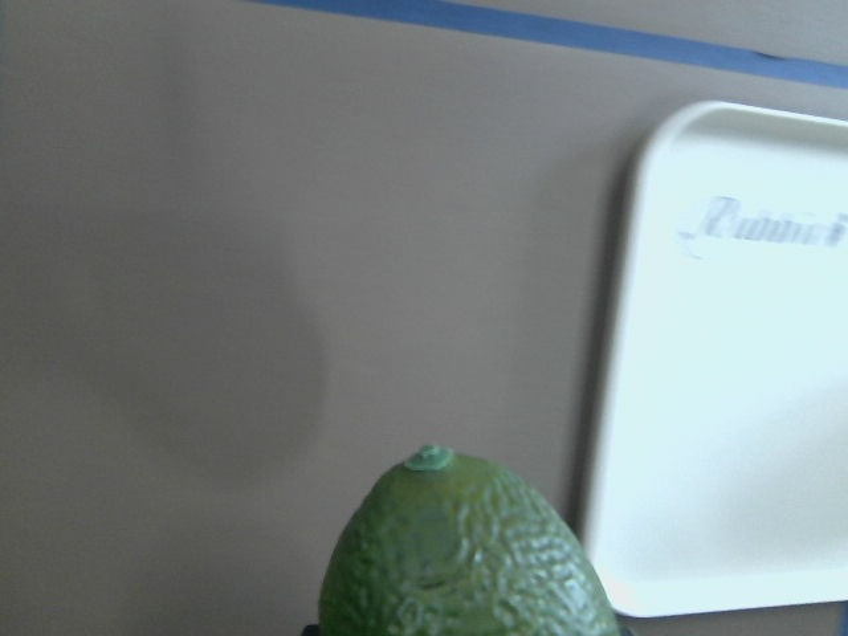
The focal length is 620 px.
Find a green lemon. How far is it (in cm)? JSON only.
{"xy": [452, 549], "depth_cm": 11.9}
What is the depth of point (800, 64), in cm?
27.3
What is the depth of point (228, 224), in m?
0.224
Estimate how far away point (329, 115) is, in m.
0.228
